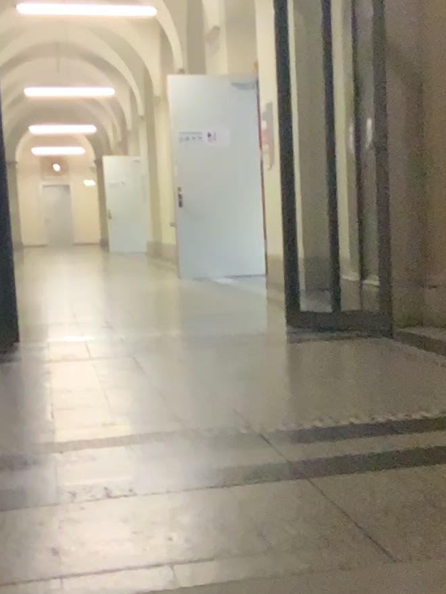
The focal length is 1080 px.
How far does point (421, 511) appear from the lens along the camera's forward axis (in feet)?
7.37

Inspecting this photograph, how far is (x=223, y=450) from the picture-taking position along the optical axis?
2.94 metres

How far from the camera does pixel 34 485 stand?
2666 millimetres

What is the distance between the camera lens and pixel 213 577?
1899mm

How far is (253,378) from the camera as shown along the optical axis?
4.09m

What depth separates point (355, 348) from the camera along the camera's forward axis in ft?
15.6

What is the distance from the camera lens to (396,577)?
1.84 m
